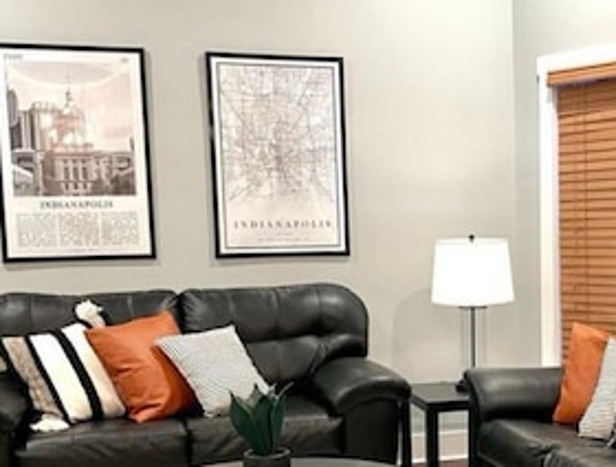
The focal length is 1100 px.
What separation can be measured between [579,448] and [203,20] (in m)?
2.86

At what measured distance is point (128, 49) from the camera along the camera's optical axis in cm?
532

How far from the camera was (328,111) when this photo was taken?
217 inches

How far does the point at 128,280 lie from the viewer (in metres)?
5.32

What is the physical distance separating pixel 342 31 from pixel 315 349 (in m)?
1.61

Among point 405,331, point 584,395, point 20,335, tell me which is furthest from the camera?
point 405,331

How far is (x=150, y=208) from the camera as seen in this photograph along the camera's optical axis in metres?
5.33

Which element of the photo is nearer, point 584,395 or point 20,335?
point 584,395

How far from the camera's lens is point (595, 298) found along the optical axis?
5.19 metres

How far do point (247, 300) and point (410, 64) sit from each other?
1.51m

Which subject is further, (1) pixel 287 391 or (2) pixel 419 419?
(2) pixel 419 419

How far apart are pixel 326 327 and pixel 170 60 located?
4.73 feet

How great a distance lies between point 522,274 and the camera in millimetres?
5628

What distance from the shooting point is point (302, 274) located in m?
5.50

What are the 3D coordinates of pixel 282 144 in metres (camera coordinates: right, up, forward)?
(-0.11, 0.42, 5.47)

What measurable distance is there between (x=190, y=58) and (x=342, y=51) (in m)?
0.73

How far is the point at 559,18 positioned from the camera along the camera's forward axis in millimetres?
5350

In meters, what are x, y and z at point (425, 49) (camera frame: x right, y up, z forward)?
(0.60, 0.92, 5.65)

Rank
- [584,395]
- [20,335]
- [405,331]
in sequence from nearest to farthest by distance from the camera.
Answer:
[584,395] → [20,335] → [405,331]

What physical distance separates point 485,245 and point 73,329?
1.83 m

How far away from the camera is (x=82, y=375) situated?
4500 mm

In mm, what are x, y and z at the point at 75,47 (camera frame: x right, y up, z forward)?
(-1022, 821, 5270)
